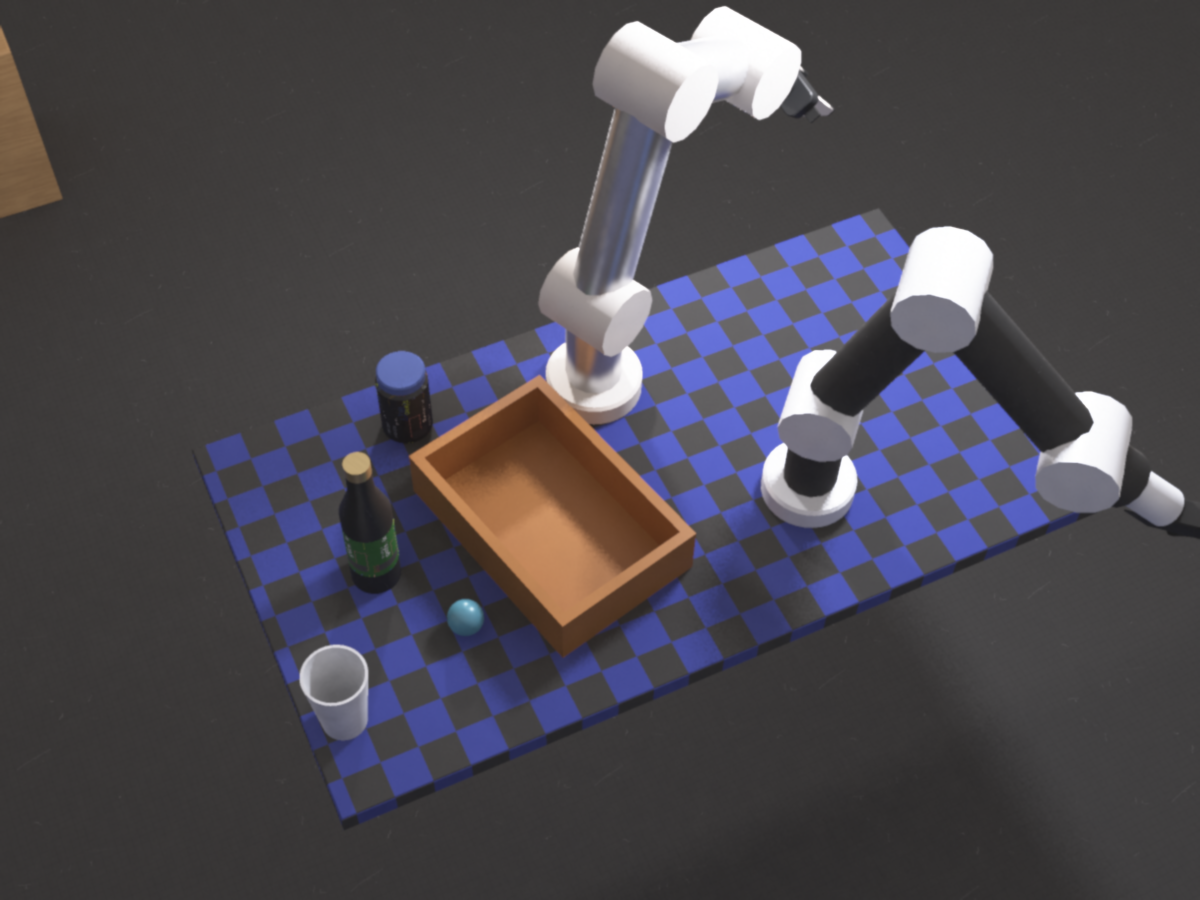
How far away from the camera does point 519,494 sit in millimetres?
2090

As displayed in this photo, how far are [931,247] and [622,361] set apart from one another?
0.527m

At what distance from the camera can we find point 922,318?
1.717 meters

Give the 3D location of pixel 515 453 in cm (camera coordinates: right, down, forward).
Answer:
(-10.7, 0.4, 212.6)

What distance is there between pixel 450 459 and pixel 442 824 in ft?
2.327

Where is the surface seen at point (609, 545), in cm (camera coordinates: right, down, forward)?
(1.2, 11.6, 204.9)

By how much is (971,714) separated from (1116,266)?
1.016 m

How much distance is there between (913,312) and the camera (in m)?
1.714

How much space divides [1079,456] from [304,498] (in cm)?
93.0

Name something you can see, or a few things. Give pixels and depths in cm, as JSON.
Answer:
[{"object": "ball", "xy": [465, 617], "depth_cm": 194.6}, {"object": "cup", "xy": [335, 685], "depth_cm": 189.8}]

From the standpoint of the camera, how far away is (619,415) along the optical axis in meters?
2.153

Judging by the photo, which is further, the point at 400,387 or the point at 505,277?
the point at 505,277

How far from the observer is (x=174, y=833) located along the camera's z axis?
2507 mm

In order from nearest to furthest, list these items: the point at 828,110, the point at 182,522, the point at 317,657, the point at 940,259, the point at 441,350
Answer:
the point at 940,259 → the point at 317,657 → the point at 828,110 → the point at 182,522 → the point at 441,350

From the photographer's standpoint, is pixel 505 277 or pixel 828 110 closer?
pixel 828 110

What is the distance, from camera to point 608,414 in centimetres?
214.0

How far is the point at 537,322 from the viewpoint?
308.3 centimetres

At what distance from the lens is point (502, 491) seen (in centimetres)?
209.2
